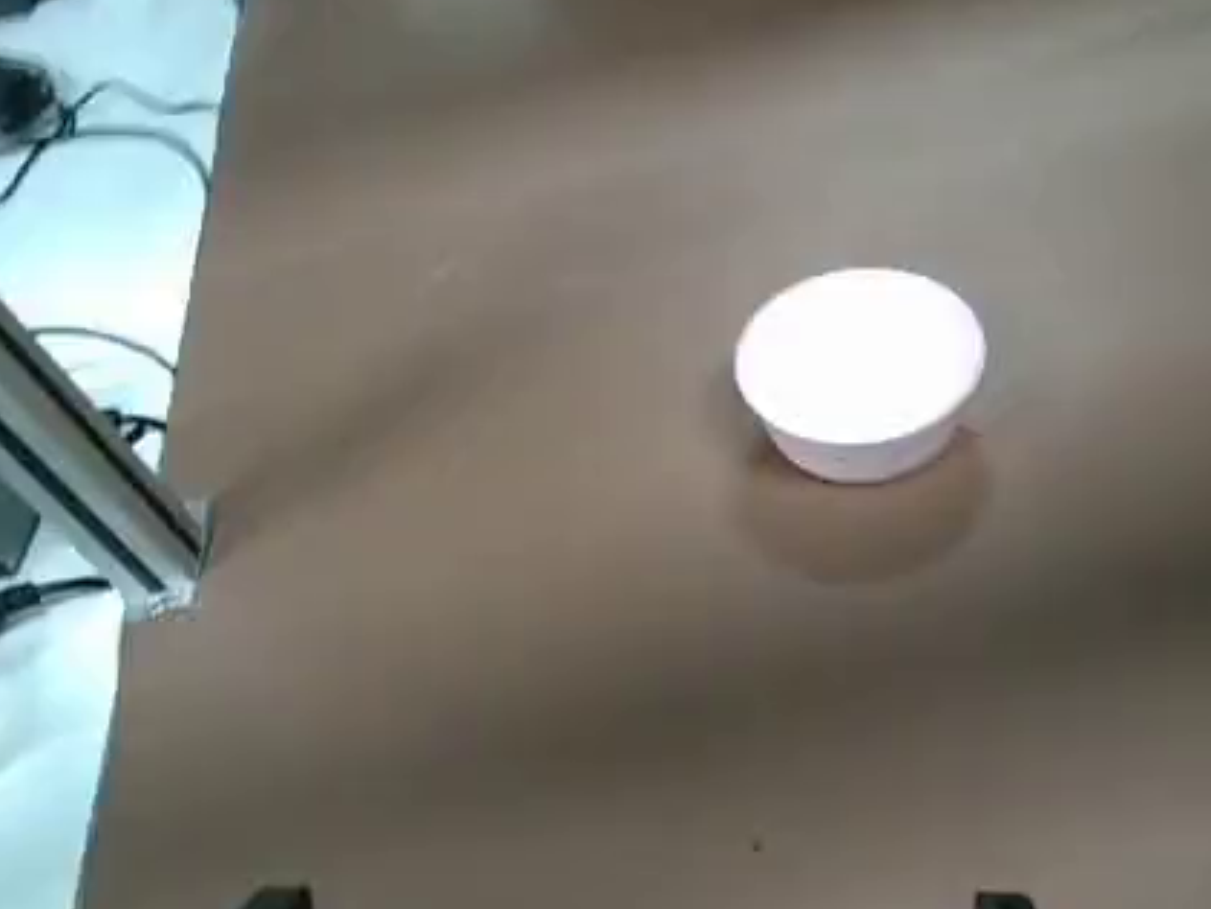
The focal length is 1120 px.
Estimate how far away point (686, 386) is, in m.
0.619
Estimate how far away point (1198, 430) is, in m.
0.540
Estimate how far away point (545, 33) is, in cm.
87.9
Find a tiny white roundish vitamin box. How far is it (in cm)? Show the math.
Position in the image: (858, 363)
Edge pixels: (737, 375), (982, 375)
Size in the image = 982 - 737 = 245 px
Physical size ~ 11.8 cm
Depth = focal length * physical size / size in the image = 1120 * 11.8 / 245 = 53.9 cm
